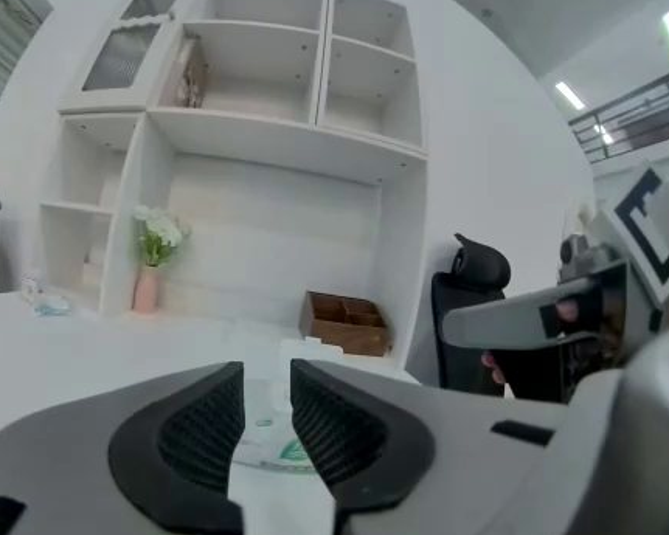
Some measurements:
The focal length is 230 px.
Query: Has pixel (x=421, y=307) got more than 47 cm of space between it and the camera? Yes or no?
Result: Yes
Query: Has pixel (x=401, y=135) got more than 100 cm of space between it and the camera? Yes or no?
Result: No
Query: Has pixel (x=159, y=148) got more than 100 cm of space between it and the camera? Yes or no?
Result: No
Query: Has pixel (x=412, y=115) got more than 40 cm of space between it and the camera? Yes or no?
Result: Yes
